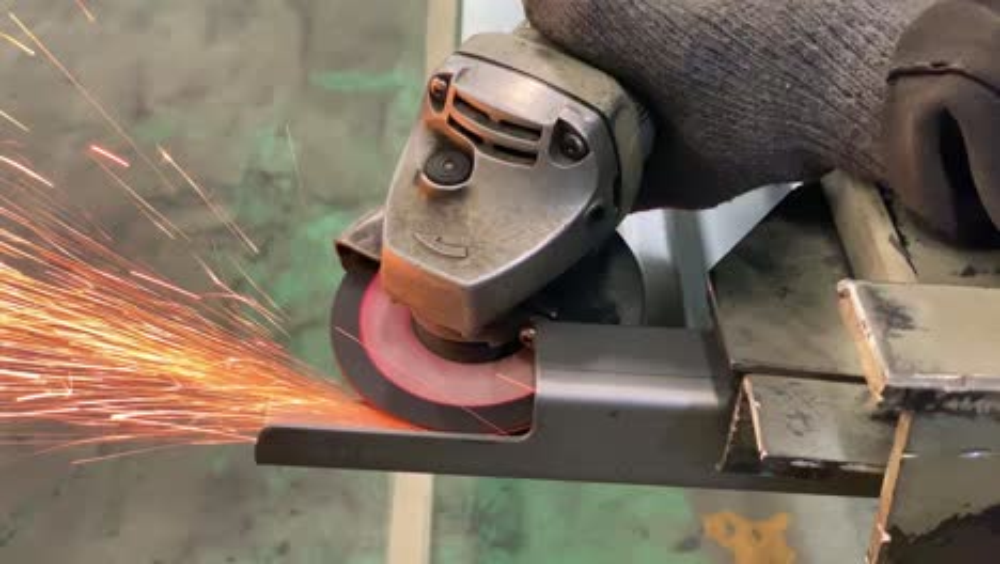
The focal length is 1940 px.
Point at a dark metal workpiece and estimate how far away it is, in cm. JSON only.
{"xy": [577, 421], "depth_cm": 56.2}
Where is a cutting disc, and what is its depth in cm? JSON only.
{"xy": [422, 370], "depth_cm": 59.7}
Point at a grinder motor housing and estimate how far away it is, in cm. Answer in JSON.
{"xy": [507, 182], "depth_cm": 56.5}
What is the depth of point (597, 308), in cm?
60.9
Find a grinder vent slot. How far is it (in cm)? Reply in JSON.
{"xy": [494, 133], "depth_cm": 56.5}
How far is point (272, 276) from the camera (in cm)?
76.5
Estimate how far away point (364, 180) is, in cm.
80.5
